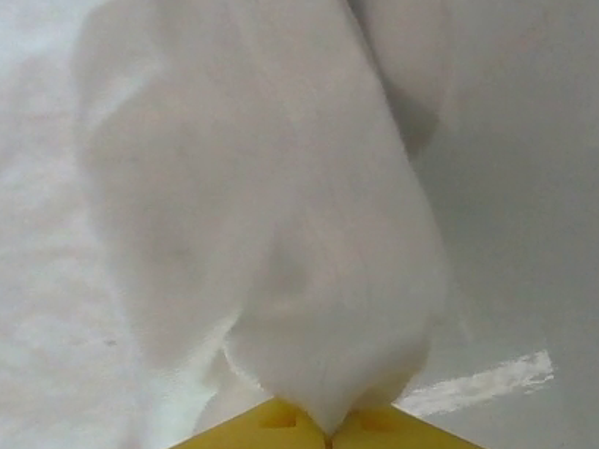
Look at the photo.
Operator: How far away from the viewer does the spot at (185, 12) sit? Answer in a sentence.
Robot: I'd say 11.7 centimeters.
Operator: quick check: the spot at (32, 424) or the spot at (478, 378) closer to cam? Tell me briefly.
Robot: The spot at (478, 378), I think.
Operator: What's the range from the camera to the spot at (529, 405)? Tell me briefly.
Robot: Approximately 12.2 centimeters.
